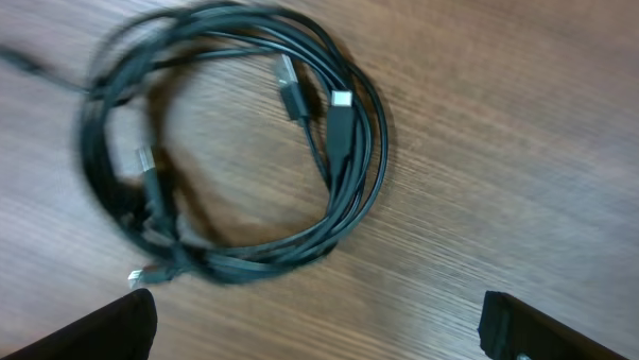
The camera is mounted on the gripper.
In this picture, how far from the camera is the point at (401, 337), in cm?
20.2 cm
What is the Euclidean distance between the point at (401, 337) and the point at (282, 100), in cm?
15.1 cm
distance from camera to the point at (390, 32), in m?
0.156 m
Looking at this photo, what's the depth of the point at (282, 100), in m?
0.166 m
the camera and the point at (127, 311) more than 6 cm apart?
yes
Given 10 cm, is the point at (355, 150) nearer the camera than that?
no
